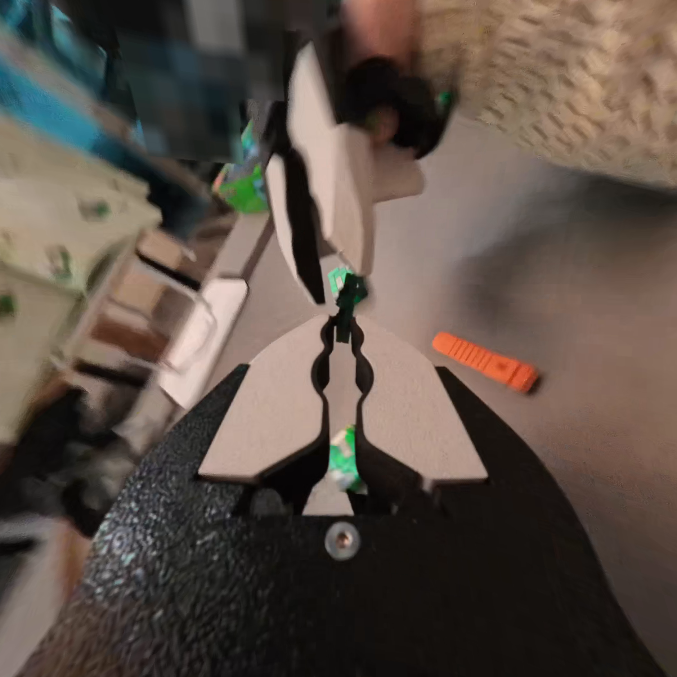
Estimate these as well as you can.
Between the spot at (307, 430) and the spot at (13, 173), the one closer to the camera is the spot at (307, 430).
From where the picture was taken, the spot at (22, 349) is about 0.337 m away.
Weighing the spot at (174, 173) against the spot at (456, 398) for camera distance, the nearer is the spot at (456, 398).
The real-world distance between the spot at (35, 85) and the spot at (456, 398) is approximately 4.435 m.
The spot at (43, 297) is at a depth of 0.349 m.
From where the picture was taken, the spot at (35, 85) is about 2.646 m away.
